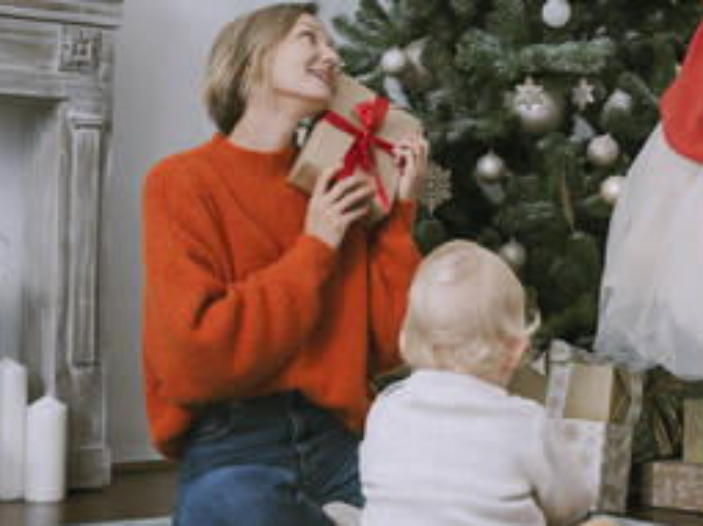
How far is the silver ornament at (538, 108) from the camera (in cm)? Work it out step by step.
Endpoints: (534, 81), (534, 131)
Actual size ≈ 11.2 cm
Size in the image = 131 − 81 = 50 px
Focal length ≈ 1290 px
Depth = focal length × actual size ÷ size in the image = 1290 × 11.2 ÷ 50 = 289.0 cm
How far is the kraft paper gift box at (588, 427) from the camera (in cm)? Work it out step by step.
Endpoints: (527, 364), (626, 511)
Actual size ≈ 37.5 cm
Size in the image = √((626 − 527)² + (511 − 364)²) = 177 px
Depth = focal length × actual size ÷ size in the image = 1290 × 37.5 ÷ 177 = 273.3 cm
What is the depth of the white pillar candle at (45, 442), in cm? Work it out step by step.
Endpoints: (47, 394), (44, 503)
Actual size ≈ 24.5 cm
Size in the image = √((47 − 44)² + (503 − 394)²) = 109 px
Depth = focal length × actual size ÷ size in the image = 1290 × 24.5 ÷ 109 = 290.0 cm
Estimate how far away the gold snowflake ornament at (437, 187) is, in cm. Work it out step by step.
Endpoints: (433, 161), (433, 212)
Actual size ≈ 11.5 cm
Size in the image = 212 − 161 = 51 px
Depth = focal length × actual size ÷ size in the image = 1290 × 11.5 ÷ 51 = 290.9 cm
